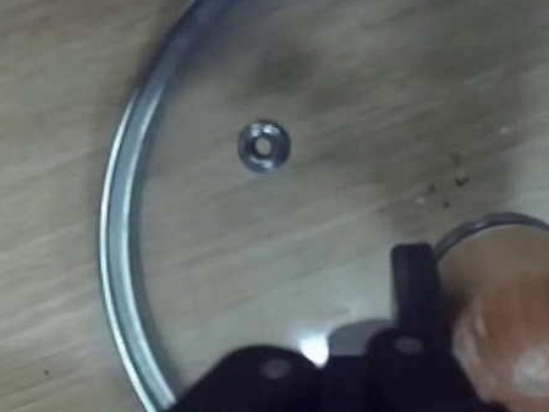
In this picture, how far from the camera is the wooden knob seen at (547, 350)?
0.142 m
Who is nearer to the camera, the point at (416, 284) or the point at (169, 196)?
The point at (416, 284)
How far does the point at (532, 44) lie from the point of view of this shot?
0.188 m
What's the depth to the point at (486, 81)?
0.191 m
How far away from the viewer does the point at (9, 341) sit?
0.215 m
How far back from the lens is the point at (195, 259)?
0.206 m
